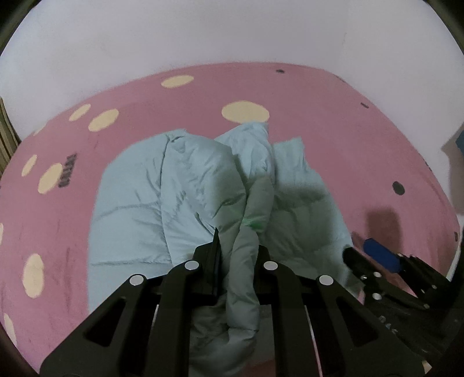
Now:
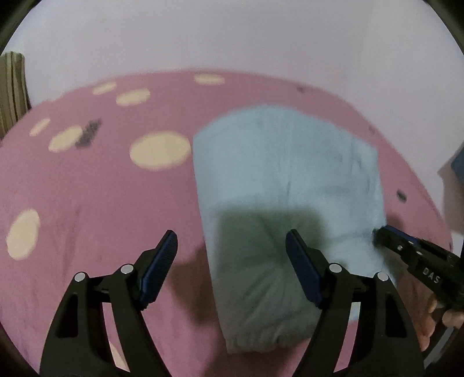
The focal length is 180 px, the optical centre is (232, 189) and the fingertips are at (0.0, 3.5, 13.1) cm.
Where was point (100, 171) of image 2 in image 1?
[80, 211]
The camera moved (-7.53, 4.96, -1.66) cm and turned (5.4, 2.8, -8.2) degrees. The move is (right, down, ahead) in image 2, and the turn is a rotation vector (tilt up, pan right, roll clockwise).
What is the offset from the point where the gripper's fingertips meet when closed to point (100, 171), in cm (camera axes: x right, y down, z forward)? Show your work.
Match in image 1: (80, 211)
Lens distortion: too large to triangulate
Depth ~ 23.7 cm
Right of the camera ~ -21.8 cm
Down from the camera ~ -3.0 cm
Offset = (right, down, depth) - fingertips = (-21.8, -3.0, 23.7) - (0.0, 3.5, 13.1) = (-21.8, -6.5, 10.6) cm
Is that point where the fingertips would close? no
